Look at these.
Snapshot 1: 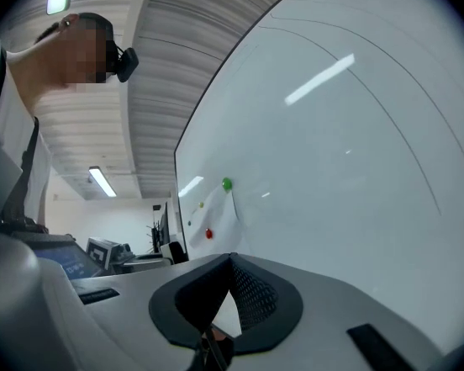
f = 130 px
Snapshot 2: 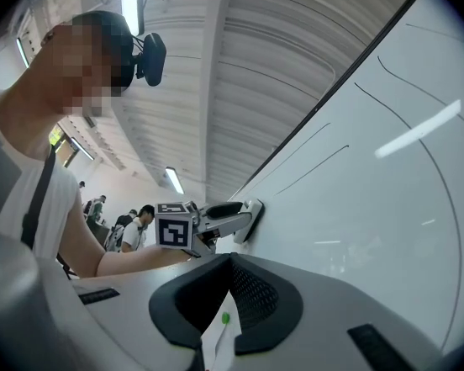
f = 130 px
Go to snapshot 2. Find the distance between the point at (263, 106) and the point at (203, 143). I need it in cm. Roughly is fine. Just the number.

105

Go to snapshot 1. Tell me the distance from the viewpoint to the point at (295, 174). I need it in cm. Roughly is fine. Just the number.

20

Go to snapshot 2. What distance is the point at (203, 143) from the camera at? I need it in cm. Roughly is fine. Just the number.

195

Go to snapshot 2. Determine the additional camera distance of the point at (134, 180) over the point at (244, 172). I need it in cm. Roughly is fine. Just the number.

145

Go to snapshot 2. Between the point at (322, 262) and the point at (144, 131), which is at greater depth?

point at (144, 131)

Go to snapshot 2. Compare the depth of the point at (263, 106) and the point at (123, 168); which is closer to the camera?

point at (263, 106)

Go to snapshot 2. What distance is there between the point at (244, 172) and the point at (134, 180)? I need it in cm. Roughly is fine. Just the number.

428

